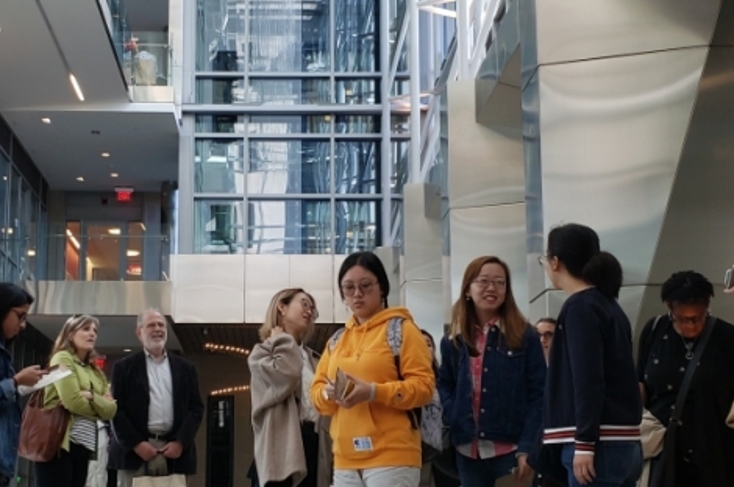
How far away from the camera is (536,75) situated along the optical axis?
826 cm

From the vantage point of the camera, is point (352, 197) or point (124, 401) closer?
point (124, 401)

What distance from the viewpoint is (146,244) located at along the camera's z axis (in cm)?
2482

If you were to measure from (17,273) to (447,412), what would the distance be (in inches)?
822

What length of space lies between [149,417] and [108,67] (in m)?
15.2

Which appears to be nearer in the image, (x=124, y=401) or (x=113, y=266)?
(x=124, y=401)

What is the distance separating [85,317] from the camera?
310 inches

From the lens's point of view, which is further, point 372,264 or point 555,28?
point 555,28

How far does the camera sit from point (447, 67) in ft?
58.5

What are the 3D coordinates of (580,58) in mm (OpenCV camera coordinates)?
(1404, -1223, 8169)

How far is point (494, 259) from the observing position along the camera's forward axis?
18.8 feet

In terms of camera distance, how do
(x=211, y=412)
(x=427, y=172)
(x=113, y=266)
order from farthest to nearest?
(x=211, y=412) → (x=113, y=266) → (x=427, y=172)

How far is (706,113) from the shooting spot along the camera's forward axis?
8132 millimetres

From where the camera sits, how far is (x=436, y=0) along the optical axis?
17.2 m

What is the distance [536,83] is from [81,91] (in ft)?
53.9

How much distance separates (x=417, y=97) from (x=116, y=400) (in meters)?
12.3

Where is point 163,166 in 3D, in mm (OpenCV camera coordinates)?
(-4811, -1827, 28543)

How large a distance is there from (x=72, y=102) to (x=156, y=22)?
22.3 ft

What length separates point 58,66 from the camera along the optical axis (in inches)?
860

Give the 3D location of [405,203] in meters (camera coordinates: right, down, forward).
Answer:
(0.55, -0.58, 17.87)

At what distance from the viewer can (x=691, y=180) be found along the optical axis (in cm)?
803

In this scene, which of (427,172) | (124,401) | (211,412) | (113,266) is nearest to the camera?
(124,401)

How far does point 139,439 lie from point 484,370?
3.01 meters
